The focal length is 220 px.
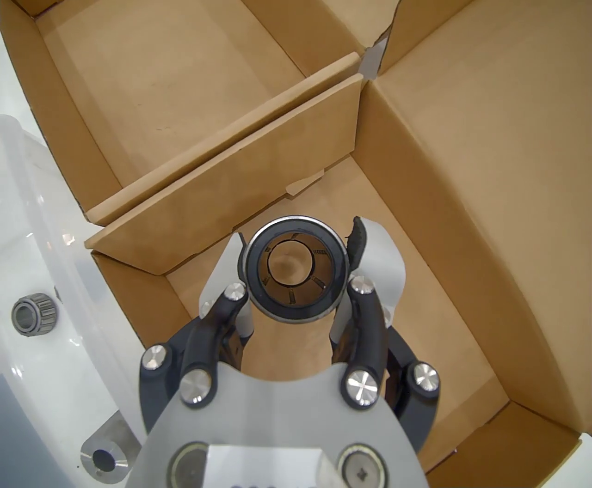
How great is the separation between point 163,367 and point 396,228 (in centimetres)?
19.6

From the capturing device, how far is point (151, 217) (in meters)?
0.138

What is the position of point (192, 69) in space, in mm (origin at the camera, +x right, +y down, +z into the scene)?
(-94, -161, 206)

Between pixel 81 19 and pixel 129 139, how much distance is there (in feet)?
0.540

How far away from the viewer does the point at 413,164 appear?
14.8 centimetres

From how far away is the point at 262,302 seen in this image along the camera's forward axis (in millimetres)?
107

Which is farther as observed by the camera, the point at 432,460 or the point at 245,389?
the point at 432,460

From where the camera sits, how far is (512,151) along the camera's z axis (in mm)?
116

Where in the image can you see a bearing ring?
(296, 226)

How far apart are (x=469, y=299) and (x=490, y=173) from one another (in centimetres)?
10.4

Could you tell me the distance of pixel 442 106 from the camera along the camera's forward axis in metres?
0.125

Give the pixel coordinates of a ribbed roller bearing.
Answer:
(34, 316)

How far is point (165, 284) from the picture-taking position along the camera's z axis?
0.609ft

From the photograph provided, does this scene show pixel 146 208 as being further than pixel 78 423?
No

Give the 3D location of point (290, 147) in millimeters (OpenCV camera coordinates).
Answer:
(0, -61, 153)

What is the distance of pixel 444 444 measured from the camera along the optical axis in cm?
18.8

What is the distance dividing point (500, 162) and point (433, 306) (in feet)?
0.430

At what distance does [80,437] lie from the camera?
18.2cm

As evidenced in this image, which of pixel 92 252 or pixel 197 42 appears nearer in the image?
pixel 92 252
